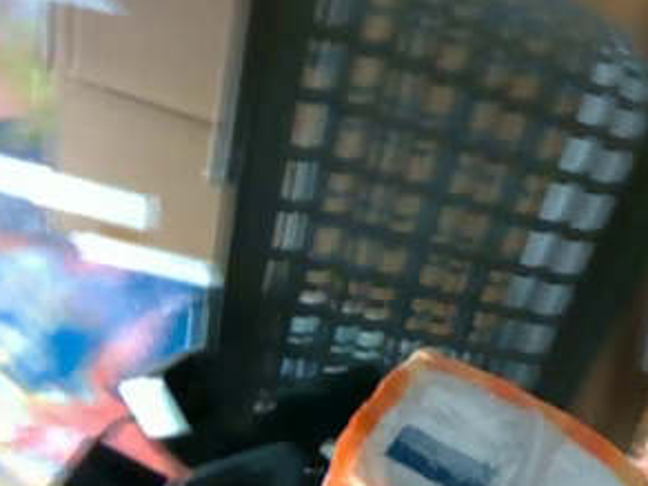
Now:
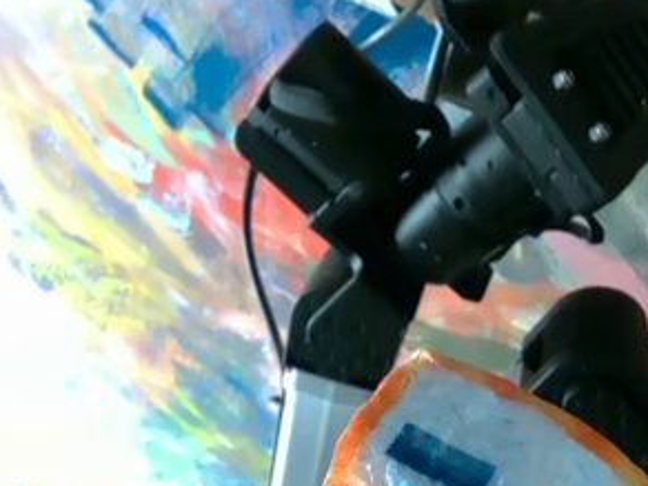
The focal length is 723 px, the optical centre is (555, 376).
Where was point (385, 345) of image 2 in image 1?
out of view
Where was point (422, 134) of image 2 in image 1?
out of view
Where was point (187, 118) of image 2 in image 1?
[41, 385]
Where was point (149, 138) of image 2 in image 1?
[8, 405]
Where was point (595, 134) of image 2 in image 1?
out of view
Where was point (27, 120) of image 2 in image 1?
out of view
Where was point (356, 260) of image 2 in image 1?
out of view
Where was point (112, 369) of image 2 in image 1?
out of view
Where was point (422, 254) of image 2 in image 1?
out of view
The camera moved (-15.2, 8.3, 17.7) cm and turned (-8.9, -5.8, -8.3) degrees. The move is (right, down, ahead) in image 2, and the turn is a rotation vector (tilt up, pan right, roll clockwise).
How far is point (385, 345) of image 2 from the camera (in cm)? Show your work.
Same point in image 1: out of view, so can't triangulate
Depth ≈ 37.1 cm
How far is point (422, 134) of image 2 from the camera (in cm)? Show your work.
Same point in image 1: out of view, so can't triangulate
Depth ≈ 33.4 cm
